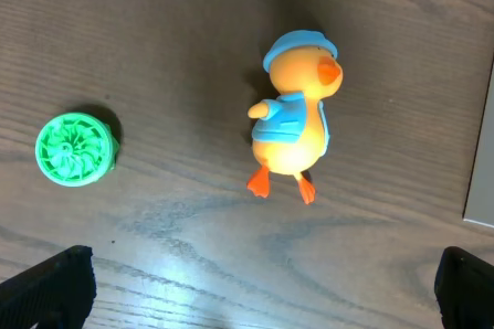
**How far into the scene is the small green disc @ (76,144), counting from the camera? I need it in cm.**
Roughly 25.0 cm from the viewpoint.

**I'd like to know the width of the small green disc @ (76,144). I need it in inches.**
2.1 in wide.

